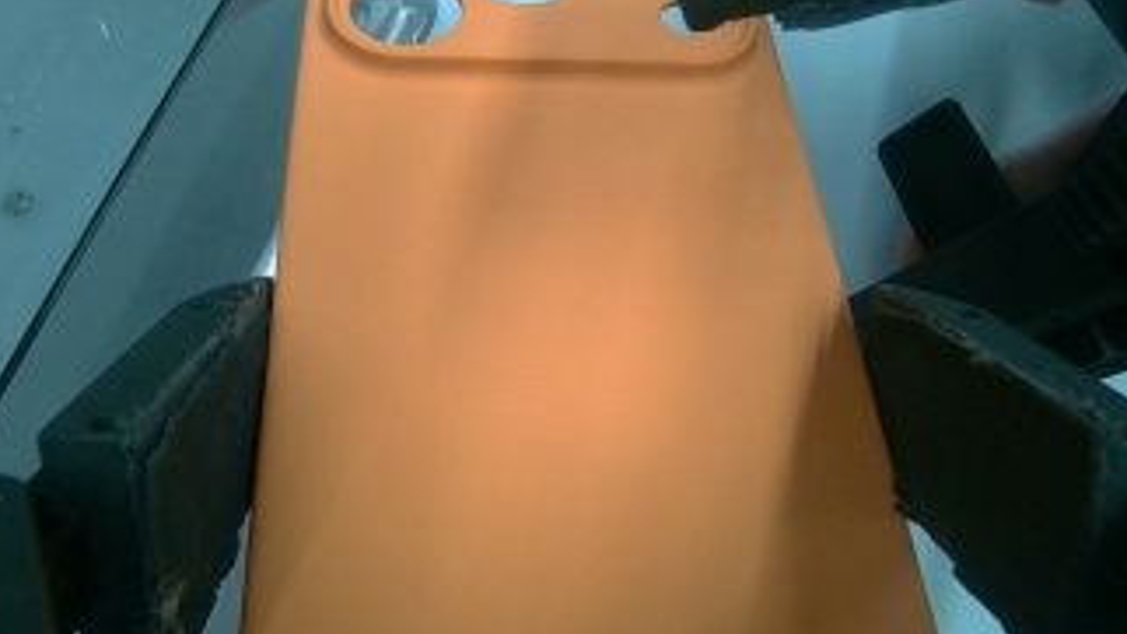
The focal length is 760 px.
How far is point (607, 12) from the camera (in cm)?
10.4
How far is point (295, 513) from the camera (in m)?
0.077
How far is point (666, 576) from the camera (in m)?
0.077
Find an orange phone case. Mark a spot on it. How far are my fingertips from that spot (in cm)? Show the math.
Where the fingertips would meet: at (569, 327), depth ~ 11.4 cm
Orange phone case: at (572, 474), depth ~ 8.0 cm
Forward = object depth - fingertip depth = 8.0 - 11.4 = -3.4 cm
Right of the fingertips ~ -0.2 cm
Down from the fingertips ~ 1.3 cm
Total distance = sqrt(forward**2 + right**2 + down**2) = sqrt((-3.4)**2 + (-0.2)**2 + 1.3**2) = 3.6 cm
